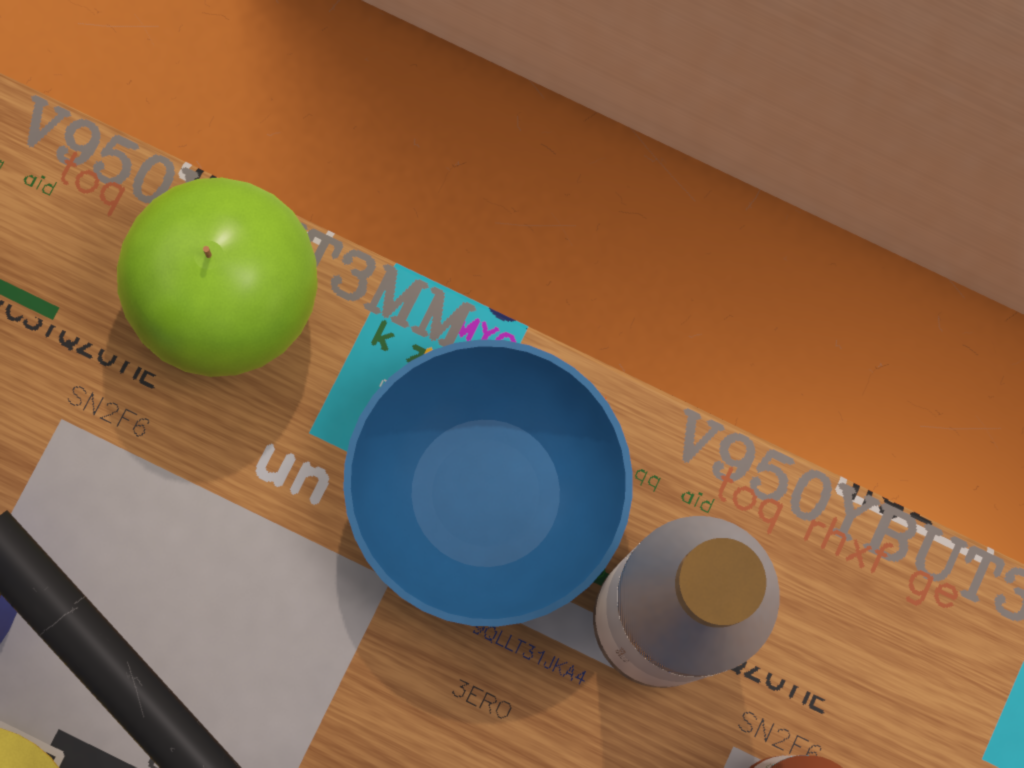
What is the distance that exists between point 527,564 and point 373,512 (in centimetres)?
7.0

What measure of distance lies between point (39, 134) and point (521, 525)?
27.6 cm

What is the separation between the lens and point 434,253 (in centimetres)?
161.0

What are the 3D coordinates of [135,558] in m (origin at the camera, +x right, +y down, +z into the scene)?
(-0.162, 0.075, 0.885)

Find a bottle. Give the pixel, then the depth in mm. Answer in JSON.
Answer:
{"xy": [687, 603], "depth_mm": 704}

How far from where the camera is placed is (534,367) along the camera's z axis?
2.875 feet

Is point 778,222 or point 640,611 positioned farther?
point 778,222

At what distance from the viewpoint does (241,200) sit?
84.5 centimetres

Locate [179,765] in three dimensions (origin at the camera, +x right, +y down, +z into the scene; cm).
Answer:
(-12.1, 13.9, 74.9)

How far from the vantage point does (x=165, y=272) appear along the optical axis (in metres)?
0.833

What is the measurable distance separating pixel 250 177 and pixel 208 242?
794 mm

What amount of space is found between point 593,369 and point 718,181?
74.9 centimetres

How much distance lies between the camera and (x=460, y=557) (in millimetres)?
887

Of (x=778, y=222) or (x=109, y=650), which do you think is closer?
(x=109, y=650)

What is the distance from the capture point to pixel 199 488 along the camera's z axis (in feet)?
2.926

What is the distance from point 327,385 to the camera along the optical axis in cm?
90.3

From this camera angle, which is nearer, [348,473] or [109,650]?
[109,650]

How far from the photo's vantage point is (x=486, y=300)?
1605mm
